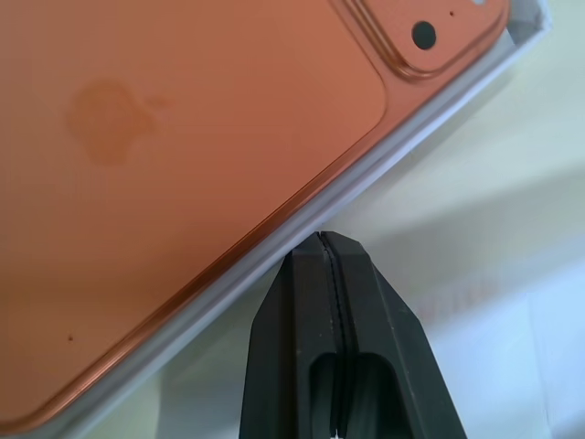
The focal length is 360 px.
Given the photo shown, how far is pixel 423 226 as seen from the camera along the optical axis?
11.1cm

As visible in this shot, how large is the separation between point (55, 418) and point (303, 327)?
0.180 ft

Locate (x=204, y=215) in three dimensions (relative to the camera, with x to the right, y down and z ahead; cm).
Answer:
(-1.8, -0.1, 7.6)

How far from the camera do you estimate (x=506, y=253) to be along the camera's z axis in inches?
4.68

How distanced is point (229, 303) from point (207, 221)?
0.020 metres

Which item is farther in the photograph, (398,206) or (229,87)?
(398,206)

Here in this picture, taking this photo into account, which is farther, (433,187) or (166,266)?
(433,187)

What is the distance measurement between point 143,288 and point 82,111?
0.126ft

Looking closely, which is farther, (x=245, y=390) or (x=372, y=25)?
(x=372, y=25)

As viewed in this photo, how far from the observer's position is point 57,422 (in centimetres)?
7.2

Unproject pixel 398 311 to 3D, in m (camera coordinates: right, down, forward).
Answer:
(0.021, 0.017, 0.067)

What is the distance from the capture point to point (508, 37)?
94 mm

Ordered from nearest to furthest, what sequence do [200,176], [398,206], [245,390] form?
[245,390] < [200,176] < [398,206]

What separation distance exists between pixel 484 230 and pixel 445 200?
0.018 metres

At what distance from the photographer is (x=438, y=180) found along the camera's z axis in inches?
4.43

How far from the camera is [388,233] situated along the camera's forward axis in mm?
108

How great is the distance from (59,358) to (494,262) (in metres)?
0.123

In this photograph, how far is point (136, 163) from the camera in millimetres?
75

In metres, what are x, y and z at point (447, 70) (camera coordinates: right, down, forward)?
(0.040, -0.037, 0.090)

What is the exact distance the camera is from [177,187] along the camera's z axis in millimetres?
76

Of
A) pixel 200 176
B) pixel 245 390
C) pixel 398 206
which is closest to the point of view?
pixel 245 390

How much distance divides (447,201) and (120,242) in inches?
3.71

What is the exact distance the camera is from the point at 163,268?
0.246 ft
